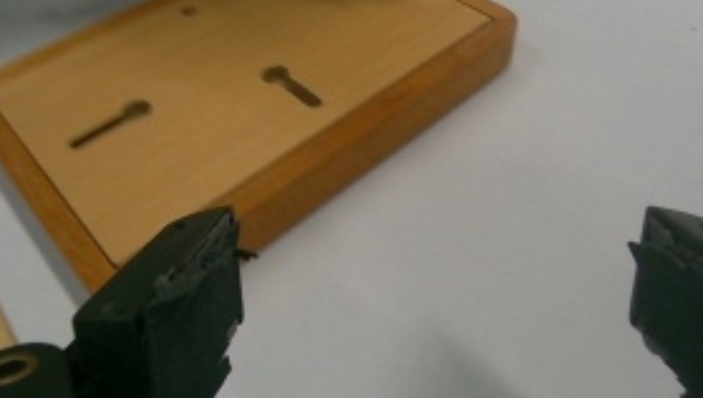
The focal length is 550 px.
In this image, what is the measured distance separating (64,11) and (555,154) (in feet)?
0.780

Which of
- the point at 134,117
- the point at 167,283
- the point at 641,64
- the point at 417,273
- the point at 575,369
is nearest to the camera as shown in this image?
the point at 167,283

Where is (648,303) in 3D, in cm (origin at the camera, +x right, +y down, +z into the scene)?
(4.8, 1.7, 8.5)

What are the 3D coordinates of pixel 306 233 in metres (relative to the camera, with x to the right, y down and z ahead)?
(-0.014, 0.011, 0.178)

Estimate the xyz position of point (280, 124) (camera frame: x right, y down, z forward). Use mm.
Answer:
(-22, -24, 178)

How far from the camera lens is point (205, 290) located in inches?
3.21

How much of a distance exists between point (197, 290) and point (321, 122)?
10.6 cm

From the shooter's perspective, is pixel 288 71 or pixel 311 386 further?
pixel 288 71

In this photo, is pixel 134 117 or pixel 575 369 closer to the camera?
pixel 575 369

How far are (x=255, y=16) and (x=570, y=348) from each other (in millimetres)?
165

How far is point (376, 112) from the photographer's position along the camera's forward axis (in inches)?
7.04

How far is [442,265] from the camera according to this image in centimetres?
16.5

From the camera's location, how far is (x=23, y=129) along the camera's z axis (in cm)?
18.8

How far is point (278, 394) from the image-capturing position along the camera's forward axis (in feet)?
0.479

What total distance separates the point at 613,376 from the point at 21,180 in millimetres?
182

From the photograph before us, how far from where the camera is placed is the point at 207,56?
20.4 centimetres

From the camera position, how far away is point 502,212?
0.174 meters

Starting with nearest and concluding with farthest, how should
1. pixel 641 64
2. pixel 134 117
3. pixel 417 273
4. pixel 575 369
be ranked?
pixel 575 369
pixel 417 273
pixel 134 117
pixel 641 64

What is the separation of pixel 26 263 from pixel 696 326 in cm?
18.6

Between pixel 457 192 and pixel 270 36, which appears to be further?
pixel 270 36

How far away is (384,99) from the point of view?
181 millimetres

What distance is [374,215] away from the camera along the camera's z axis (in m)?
0.179

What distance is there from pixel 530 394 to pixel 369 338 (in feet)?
0.149
